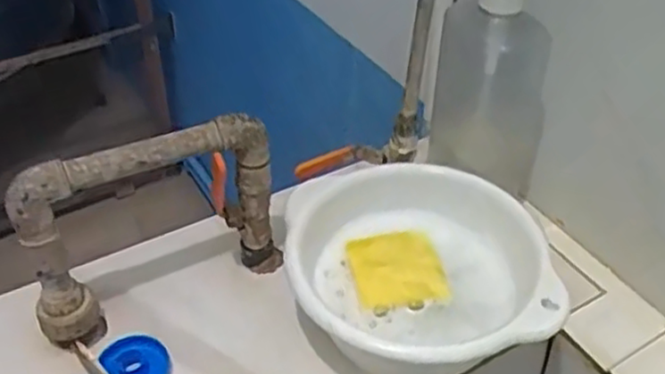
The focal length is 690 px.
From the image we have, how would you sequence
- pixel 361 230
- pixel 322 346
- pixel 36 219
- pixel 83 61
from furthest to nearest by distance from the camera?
pixel 83 61 > pixel 361 230 > pixel 322 346 > pixel 36 219

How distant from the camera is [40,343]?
22.41 inches

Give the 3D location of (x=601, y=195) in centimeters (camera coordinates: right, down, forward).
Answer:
(24.1, 0.8, 62.1)

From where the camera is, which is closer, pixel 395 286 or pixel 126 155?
pixel 126 155

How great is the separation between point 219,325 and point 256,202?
0.110 m

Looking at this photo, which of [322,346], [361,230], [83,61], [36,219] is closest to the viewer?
[36,219]

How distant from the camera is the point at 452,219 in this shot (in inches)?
23.68

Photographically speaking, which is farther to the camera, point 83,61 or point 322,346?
point 83,61

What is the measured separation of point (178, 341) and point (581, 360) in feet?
1.091

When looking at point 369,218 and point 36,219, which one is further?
point 369,218

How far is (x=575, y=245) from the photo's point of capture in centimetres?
65.5

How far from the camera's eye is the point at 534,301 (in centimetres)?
50.8

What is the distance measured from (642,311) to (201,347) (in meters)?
0.378

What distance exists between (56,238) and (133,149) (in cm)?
8.4

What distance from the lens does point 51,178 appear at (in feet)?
1.551

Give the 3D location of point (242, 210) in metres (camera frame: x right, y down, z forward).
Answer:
(-0.075, 0.019, 0.580)

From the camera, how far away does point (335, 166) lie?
2.177 feet

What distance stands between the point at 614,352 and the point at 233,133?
353 millimetres

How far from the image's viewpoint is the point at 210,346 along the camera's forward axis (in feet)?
1.882

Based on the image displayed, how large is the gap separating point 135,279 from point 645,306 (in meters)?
0.452

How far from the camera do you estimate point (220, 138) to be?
20.99 inches

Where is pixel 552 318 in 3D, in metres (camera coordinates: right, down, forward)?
(0.156, 0.093, 0.493)

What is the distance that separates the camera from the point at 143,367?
544 mm
